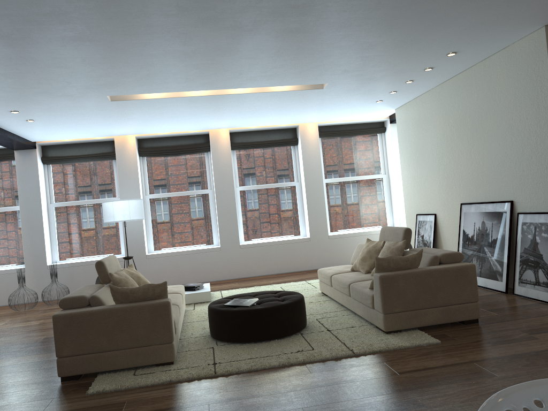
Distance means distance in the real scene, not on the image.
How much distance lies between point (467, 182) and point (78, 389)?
561 centimetres

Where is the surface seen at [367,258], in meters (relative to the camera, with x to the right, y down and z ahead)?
(1.20, 0.67, 6.07)

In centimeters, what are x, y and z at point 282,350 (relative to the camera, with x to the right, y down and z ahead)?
(8, 132, 434)

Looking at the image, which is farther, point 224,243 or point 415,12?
point 224,243

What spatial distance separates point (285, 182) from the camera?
33.1 feet

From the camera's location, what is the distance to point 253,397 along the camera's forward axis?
3.34 m

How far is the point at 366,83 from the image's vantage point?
22.4ft

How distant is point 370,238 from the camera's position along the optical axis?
9.95 metres

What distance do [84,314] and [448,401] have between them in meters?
2.97

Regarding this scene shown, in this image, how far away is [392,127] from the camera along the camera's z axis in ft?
33.1

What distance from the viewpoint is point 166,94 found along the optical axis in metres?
6.60

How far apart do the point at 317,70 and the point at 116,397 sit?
14.1 ft

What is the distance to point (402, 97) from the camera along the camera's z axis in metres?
8.01

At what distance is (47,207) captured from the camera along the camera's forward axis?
30.6ft

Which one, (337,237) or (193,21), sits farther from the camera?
(337,237)

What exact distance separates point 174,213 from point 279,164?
242cm

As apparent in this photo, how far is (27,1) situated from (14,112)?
354 cm

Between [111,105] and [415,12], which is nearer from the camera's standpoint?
[415,12]

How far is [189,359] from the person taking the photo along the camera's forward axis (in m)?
4.33

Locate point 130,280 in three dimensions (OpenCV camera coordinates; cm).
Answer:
(-155, 80, 511)

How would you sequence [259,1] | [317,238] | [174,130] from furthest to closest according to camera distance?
[317,238] → [174,130] → [259,1]

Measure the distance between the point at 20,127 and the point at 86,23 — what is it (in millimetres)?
4340

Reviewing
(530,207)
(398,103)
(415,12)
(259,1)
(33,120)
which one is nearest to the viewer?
(259,1)
